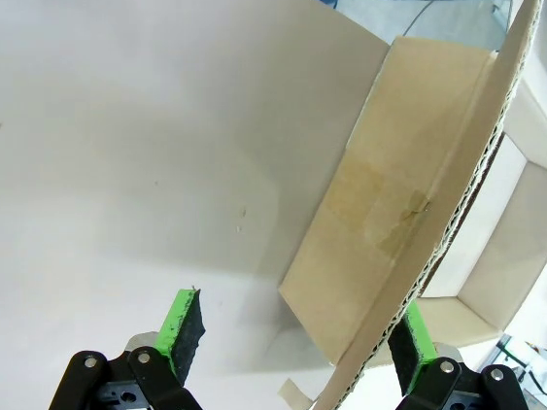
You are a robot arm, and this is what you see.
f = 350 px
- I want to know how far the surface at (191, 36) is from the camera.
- I'd say 0.206 meters.
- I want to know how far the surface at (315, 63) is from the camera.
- I'd say 0.250 meters.
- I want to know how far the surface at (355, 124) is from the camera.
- I'd say 0.287 meters.
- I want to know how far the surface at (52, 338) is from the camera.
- I'd say 0.249 meters.
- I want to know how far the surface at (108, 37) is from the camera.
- I'd say 0.184 meters.
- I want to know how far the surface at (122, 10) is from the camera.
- I'd say 0.180 meters.
